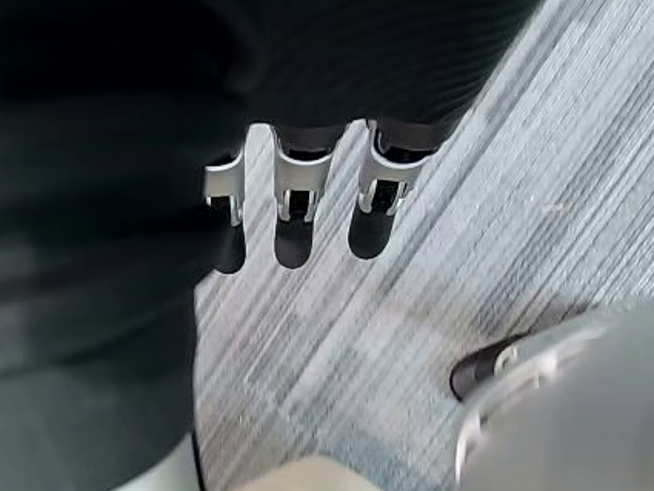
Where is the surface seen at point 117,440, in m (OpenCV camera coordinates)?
(-0.029, 0.027, 0.059)

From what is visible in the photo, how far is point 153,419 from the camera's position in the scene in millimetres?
62

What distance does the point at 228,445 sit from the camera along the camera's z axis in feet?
1.96

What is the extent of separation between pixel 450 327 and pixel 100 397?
532mm

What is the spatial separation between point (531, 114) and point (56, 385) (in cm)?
61.0

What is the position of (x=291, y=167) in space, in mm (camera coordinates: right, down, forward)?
(-12, -25, 154)

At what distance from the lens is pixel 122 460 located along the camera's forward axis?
0.06m

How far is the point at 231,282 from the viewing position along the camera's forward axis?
0.64 metres

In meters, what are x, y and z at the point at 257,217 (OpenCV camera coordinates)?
(-0.097, -0.038, 0.650)

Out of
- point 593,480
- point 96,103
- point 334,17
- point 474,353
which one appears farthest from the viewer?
point 474,353

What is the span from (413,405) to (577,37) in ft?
1.47

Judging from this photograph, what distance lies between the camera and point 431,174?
595 millimetres

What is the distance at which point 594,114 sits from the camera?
1.853ft

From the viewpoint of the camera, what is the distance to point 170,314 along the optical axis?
6.3cm

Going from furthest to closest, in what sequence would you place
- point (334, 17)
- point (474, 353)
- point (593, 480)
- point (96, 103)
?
point (474, 353) > point (593, 480) > point (334, 17) > point (96, 103)

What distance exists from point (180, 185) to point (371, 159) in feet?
0.32

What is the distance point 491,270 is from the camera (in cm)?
55.8

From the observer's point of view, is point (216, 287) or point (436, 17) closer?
point (436, 17)

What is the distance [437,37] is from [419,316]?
0.51m

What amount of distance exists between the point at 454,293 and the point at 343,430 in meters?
0.21

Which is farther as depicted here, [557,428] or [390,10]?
[557,428]

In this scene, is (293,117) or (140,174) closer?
(140,174)

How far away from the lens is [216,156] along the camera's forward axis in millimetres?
65
